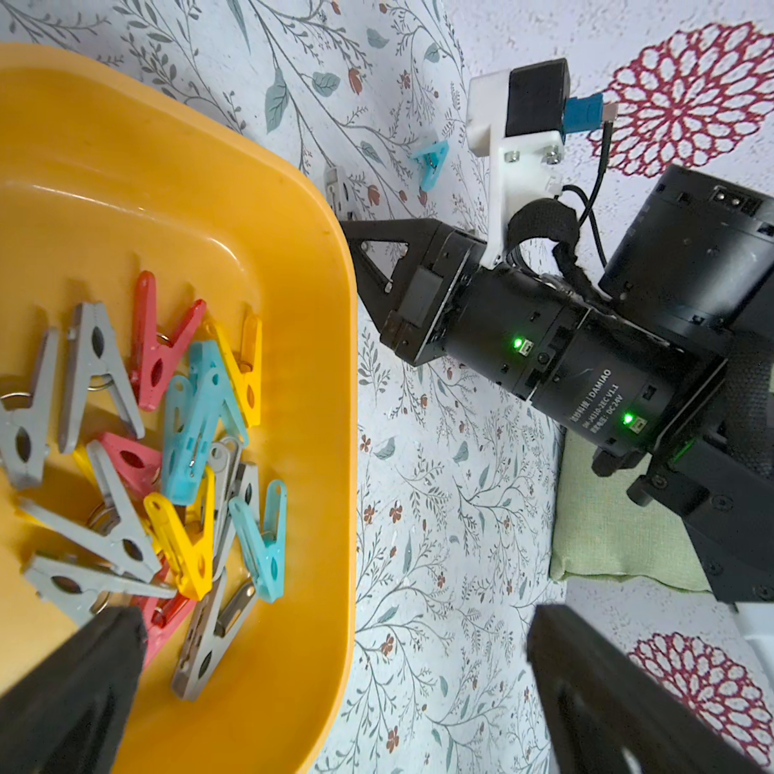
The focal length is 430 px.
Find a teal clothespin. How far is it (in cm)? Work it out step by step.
Pixel: (203, 404)
Opposite edges: (164, 422), (244, 424)
Apparent size = √((244 − 164)² + (424 − 422)²) = 80 px
Actual size ≈ 3.9 cm
Distance = focal length × actual size ÷ apparent size = 430 × 3.9 ÷ 80 = 21.0 cm
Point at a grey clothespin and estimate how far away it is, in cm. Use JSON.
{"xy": [18, 428], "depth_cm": 15.3}
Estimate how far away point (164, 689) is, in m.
0.20
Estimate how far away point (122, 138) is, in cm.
15.0
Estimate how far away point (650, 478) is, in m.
0.19
